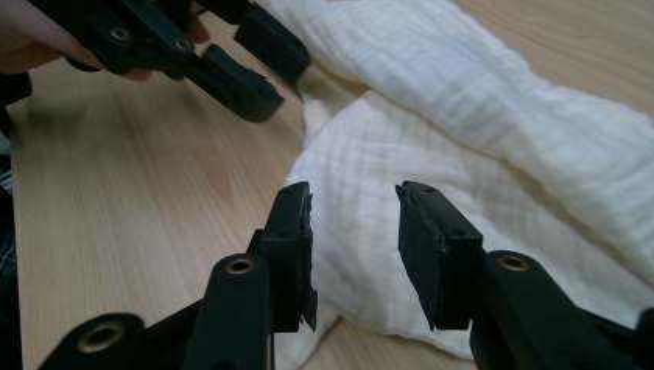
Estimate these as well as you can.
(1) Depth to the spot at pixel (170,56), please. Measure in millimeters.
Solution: 141 mm.
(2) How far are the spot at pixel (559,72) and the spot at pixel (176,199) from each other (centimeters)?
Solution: 23.5 cm.
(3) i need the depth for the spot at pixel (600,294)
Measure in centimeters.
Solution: 13.2 cm.
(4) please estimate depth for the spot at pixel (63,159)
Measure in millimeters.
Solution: 234 mm.
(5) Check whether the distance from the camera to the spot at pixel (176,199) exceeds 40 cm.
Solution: Nope.
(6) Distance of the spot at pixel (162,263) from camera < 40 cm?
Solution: Yep.
